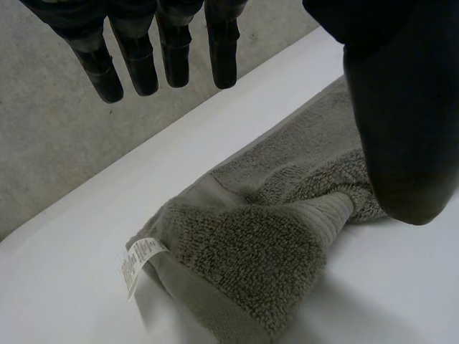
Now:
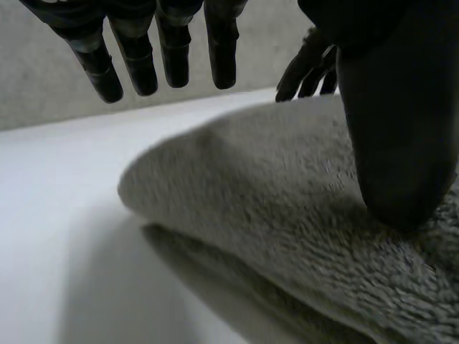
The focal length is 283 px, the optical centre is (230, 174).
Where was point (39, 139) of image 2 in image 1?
[149, 157]
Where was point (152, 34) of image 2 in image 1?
[192, 29]
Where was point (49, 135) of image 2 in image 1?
[153, 151]
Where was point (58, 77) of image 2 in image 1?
[134, 101]
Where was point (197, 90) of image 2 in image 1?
[246, 64]
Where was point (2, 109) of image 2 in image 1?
[105, 145]
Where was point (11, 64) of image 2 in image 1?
[98, 106]
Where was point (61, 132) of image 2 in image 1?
[161, 145]
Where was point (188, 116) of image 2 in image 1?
[256, 89]
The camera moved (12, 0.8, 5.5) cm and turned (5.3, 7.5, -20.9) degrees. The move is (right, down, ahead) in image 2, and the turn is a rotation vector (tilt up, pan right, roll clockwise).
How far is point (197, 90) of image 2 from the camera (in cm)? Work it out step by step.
In image 1: (246, 64)
Lens distortion: small
With the camera's turn undone = (246, 64) rotated by (-5.3, -7.5, 20.9) degrees = (242, 99)
Shift in x = 242 - 197 = 45 px
Pixels from centre = 242 - 230 = 12 px
Depth = (focal length × move right - pixels from centre × move ahead) / shift = (283 × 12 - 12 × 5.5) / 45 = (3396 - 66) / 45 = 3330 / 45 = 74.0 cm
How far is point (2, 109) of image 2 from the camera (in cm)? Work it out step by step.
In image 1: (105, 145)
Lens distortion: small
With the camera's turn undone = (105, 145) rotated by (-5.3, -7.5, 20.9) degrees = (76, 118)
Shift in x = 76 - 2 = 74 px
Pixels from centre = 76 - 230 = -154 px
Depth = (focal length × move right - pixels from centre × move ahead) / shift = (283 × 12 - (-154) × 5.5) / 74 = (3396 - (-847)) / 74 = 4243 / 74 = 57.3 cm
